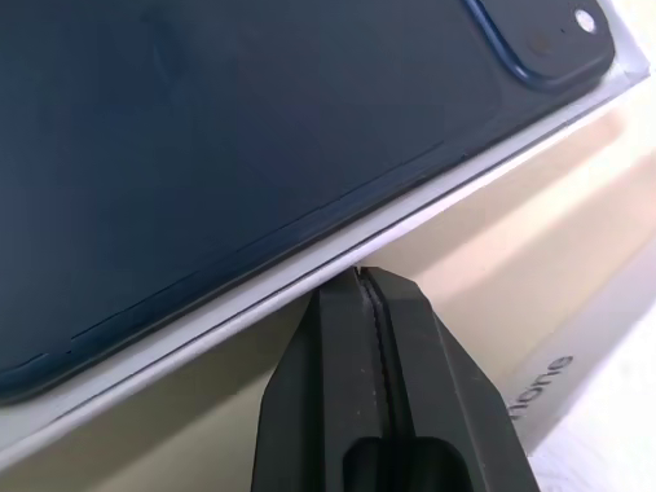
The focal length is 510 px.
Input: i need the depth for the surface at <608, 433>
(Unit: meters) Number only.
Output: 0.108
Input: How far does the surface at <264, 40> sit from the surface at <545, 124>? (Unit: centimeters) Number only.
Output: 6.5
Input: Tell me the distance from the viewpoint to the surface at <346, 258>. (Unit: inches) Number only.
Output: 3.3
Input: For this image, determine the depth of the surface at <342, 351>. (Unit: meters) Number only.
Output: 0.067
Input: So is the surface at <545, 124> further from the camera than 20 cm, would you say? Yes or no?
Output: No
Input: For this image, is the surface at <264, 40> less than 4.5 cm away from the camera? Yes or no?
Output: No
